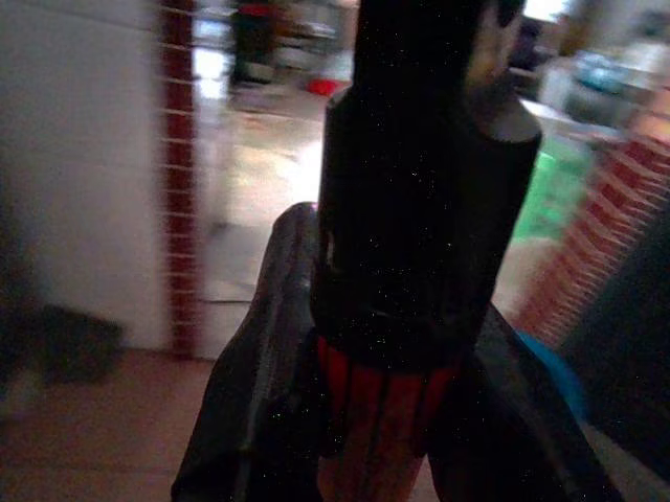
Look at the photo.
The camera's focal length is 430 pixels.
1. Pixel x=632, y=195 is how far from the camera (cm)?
approximately 92.0 cm
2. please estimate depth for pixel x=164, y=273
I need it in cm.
approximately 92.2 cm
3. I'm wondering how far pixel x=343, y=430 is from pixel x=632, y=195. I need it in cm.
approximately 107.1 cm
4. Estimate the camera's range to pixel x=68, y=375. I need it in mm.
approximately 930 mm
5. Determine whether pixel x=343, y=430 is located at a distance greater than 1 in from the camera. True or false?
true
